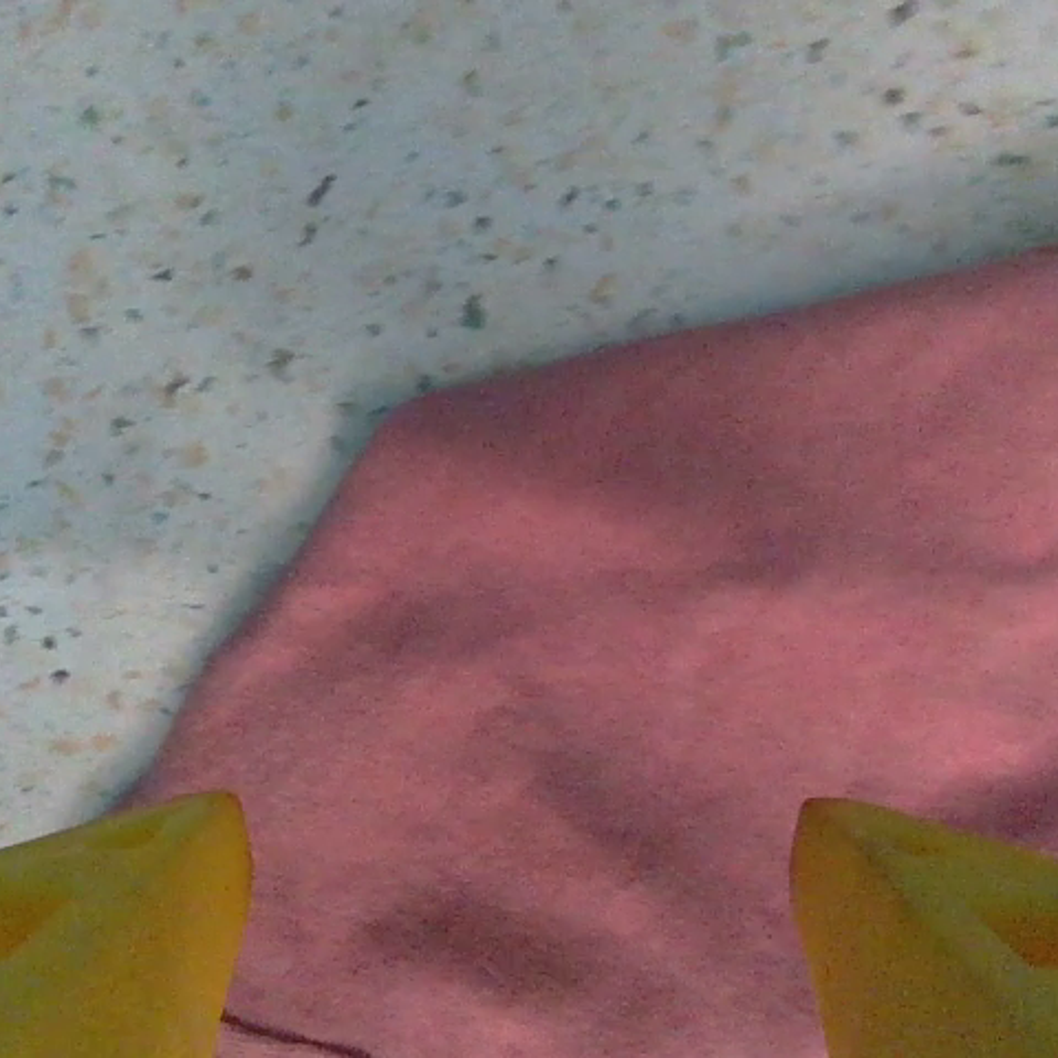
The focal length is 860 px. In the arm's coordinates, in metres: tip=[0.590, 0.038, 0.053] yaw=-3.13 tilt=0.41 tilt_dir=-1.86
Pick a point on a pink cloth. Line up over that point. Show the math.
Pink cloth: at (627, 600)
Spot straight below the gripper: (490, 742)
Error right in the image ≈ 0.020 m
Error up in the image ≈ 0.021 m
Image right, in the arm's axes = (cos(yaw), sin(yaw)) = (cos(-3.13), sin(-3.13)) = (-1.000, -0.012)
Image up, in the arm's axes = (-sin(yaw), cos(yaw)) = (0.012, -1.000)
Move = error right × image right + error up × image up = 0.020 × (-1.000, -0.012) + 0.021 × (0.012, -1.000) = (-0.020, -0.021) m
Goal = tip + move = (0.590, 0.038) + (-0.020, -0.021) = (0.570, 0.017) m
Distance to move = √((-0.020)² + (-0.021)²) = 0.029 m
Already lined up (within 0.02 m)? 0.029 ≥ 0.02, so no
